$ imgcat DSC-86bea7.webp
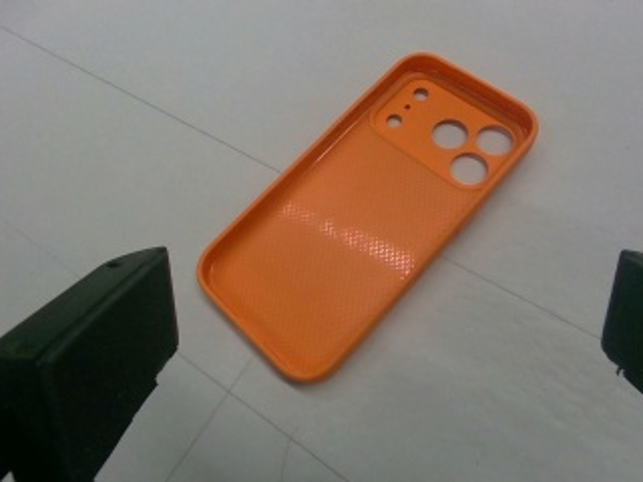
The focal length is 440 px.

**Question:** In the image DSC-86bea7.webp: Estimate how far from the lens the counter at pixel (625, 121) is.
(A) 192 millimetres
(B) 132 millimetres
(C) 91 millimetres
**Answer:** A

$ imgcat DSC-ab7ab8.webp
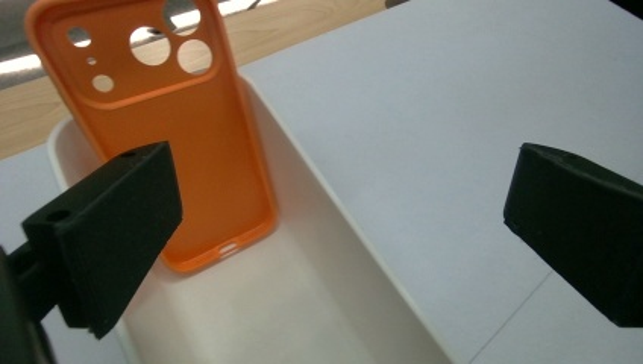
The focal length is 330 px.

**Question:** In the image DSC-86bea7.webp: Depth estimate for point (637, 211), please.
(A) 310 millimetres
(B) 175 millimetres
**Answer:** B

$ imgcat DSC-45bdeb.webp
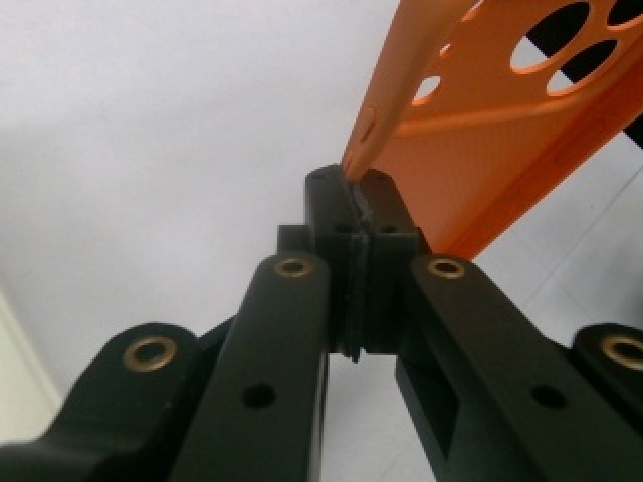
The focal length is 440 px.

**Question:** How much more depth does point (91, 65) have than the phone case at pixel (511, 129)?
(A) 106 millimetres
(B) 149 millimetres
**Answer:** B

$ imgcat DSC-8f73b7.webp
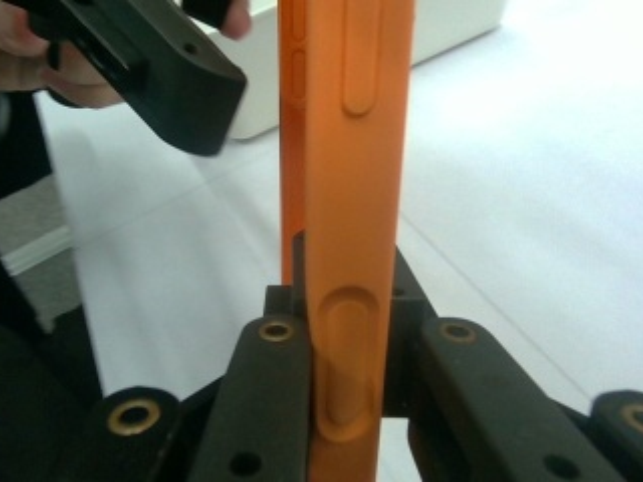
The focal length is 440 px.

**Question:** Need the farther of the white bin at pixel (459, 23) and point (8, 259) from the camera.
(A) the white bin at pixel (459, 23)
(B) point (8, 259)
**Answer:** B

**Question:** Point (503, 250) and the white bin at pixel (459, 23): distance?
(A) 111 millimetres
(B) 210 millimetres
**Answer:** B

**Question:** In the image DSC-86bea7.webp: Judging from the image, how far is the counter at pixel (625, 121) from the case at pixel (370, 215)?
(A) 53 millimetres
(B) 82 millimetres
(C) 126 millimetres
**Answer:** C

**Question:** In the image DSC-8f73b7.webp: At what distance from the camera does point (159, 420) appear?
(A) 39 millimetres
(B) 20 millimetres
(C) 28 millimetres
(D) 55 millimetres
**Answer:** D

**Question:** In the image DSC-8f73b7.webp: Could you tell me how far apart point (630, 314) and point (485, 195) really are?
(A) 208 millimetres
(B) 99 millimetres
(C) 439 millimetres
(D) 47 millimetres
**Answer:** B

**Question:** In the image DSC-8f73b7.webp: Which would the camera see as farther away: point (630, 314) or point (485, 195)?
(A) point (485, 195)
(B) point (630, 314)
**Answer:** A

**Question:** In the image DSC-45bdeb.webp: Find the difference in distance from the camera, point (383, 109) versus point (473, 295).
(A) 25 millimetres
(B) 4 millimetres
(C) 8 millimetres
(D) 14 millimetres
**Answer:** A

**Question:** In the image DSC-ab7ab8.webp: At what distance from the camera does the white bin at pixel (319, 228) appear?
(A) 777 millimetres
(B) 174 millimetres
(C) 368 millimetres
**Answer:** B

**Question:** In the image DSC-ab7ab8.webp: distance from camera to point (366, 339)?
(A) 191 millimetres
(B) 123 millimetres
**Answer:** A

